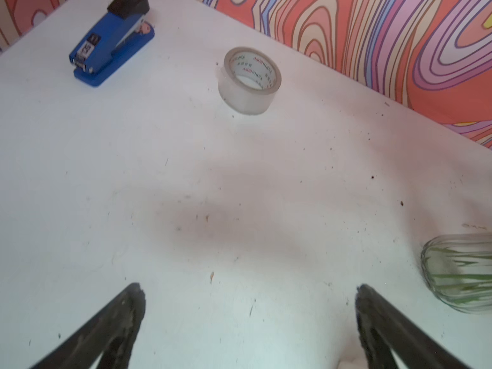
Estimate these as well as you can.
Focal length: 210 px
[request] To approach the blue stapler from its side facing toward the gripper, should you come in from the left or right, in the camera's view?
[reply] Right.
[request] A person faces the camera. To push the blue stapler toward the tape roll, which way should they slide it, their right or left?
[reply] Left.
